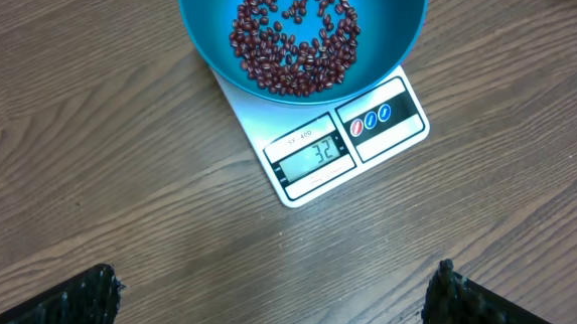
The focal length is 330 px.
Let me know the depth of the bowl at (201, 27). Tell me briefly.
Maybe 9.4 inches.

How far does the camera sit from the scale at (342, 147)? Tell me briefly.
11.6 inches.

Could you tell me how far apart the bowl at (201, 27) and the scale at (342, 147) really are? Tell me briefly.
Approximately 5.9 inches.

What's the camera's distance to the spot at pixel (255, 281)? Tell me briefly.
Approximately 11.6 inches.

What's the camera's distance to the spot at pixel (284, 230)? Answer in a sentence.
It's 11.8 inches away.

